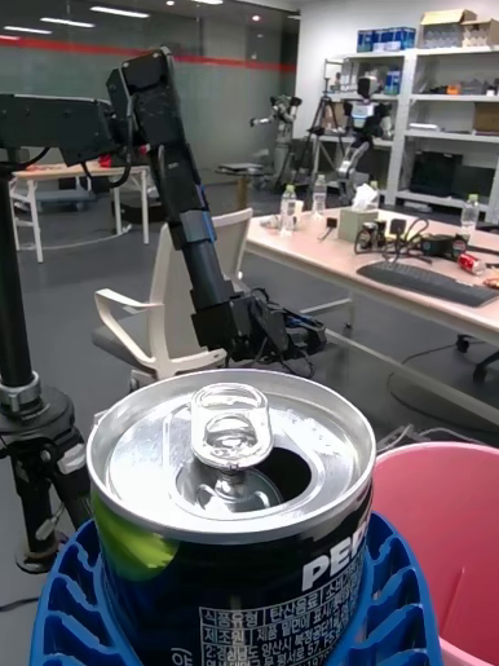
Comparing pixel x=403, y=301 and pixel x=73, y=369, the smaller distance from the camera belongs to pixel x=403, y=301.
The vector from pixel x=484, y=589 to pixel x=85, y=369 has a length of 2.51 m.
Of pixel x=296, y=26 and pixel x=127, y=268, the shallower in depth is pixel x=127, y=268.
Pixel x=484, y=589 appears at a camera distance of 0.35 m.
